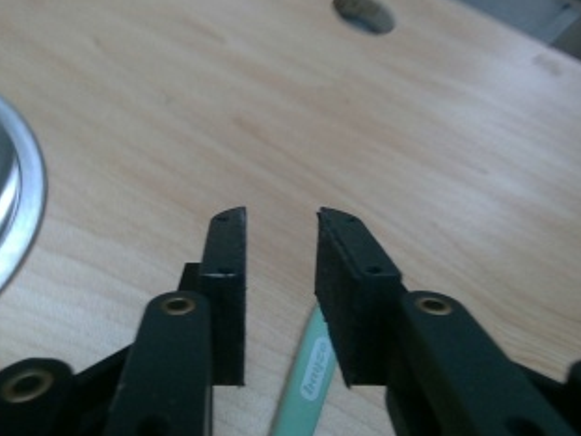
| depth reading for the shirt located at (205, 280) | not found |
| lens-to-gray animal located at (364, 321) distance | gray animal not found |
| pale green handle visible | YES |
